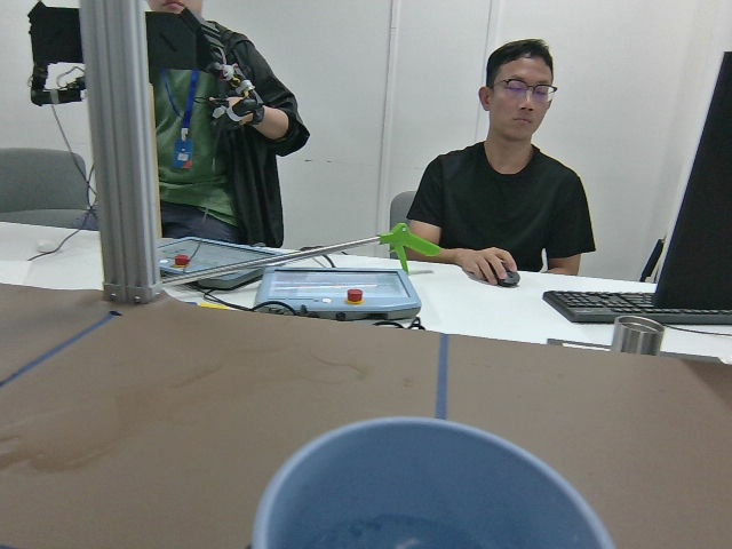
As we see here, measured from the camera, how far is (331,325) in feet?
2.064

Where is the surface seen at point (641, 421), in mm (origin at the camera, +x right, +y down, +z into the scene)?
(240, 130, 463)

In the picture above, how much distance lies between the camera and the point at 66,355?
1.728 ft

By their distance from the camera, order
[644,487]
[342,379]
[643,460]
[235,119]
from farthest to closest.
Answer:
[235,119] > [342,379] > [643,460] > [644,487]

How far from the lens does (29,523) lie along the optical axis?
1.050 ft

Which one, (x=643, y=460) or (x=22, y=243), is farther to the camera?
(x=22, y=243)

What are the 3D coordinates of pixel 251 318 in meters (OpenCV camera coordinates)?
(-0.141, 0.055, 0.639)

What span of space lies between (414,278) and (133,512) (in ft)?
2.542

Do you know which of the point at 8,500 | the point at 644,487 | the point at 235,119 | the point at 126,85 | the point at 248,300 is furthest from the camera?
the point at 235,119

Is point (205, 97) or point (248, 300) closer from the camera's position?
point (248, 300)

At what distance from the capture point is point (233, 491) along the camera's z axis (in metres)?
0.356

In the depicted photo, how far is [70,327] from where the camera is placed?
0.588 m

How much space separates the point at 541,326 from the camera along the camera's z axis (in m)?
0.885

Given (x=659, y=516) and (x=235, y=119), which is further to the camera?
(x=235, y=119)

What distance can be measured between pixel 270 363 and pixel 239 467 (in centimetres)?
16.0

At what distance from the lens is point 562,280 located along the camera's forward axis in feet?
3.600

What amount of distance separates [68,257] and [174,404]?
2.648 feet

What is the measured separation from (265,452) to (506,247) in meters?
0.891

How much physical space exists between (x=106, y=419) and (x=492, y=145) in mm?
968

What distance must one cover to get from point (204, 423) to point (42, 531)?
0.133m

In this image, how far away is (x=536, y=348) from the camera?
23.55 inches

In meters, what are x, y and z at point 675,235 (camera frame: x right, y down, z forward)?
(0.512, -0.063, 0.878)

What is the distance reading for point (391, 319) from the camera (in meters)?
0.852
